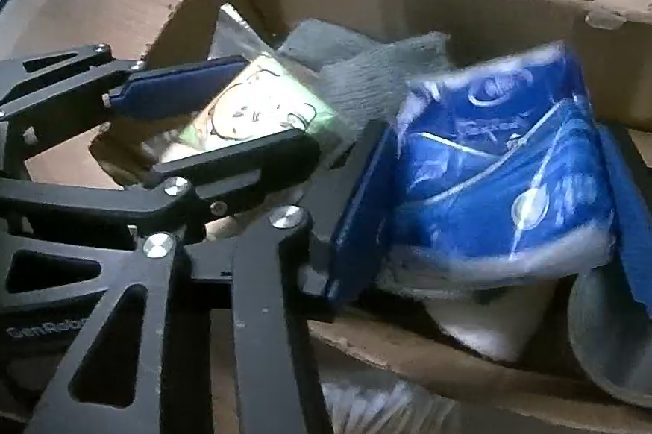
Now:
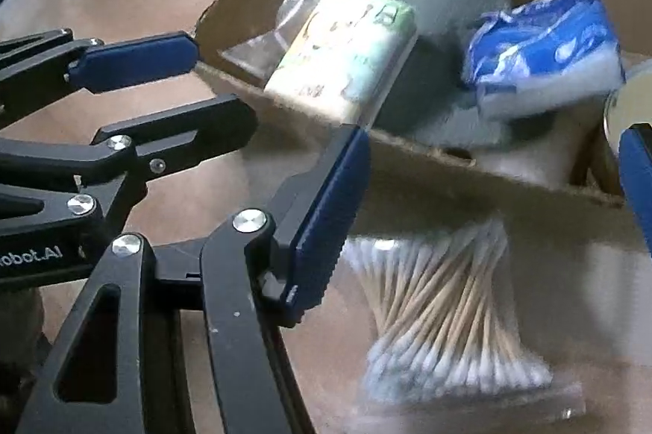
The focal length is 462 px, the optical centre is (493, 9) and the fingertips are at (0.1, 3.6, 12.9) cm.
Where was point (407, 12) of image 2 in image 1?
[325, 115]
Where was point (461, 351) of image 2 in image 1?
out of view
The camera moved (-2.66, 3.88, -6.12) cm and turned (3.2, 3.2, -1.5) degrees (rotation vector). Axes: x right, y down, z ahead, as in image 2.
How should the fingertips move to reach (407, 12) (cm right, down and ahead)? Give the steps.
Same point in image 1: (325, 115)
Lens distortion: large, but it mostly cancels out here
With the camera's turn undone = (325, 115) rotated by (-3.2, -3.2, 1.5) degrees = (289, 140)
Shift in y = 140 - 12 = 128 px
Pixels from centre = 140 - 9 = 131 px
Depth = (focal length * move down - pixels from centre * move ahead) / shift = (462 * 3.88 - 131 * (-6.12)) / 128 = (1792.56 - (-801.72)) / 128 = 2594.28 / 128 = 20.3 cm
Right of the camera = (x - centre x) * depth / focal length = (407 - 493) * 20.3 / 462 = -3.8 cm
Down from the camera = (y - centre y) * depth / focal length = (12 - 9) * 20.3 / 462 = 0.1 cm
Offset = (right, down, depth) - fingertips = (-3.8, 0.1, 20.3) - (0.1, 3.6, 12.9) = (-3.9, -3.5, 7.4) cm
Between the fingers? no
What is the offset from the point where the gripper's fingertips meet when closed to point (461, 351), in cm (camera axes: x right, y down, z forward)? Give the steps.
Same point in image 1: out of view, so can't triangulate
Estimated depth ≈ 13.1 cm
Right of the camera ≈ -1.2 cm
Down from the camera ≈ 12.2 cm
Offset = (right, down, depth) - fingertips = (-1.2, 12.2, 13.1) - (0.1, 3.6, 12.9) = (-1.3, 8.6, 0.2) cm
Between the fingers? no
